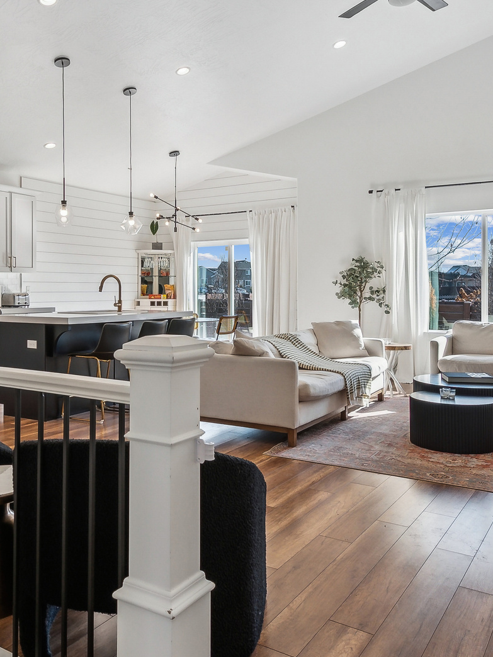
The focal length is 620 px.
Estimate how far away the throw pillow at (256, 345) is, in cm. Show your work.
Endpoints: (232, 352), (278, 354)
Physical size ≈ 36.0 cm
Size in the image = √((278 − 232)² + (354 − 352)²) = 46 px
Distance from the camera = focal length × physical size ÷ size in the image = 620 × 36.0 ÷ 46 = 485.2 cm
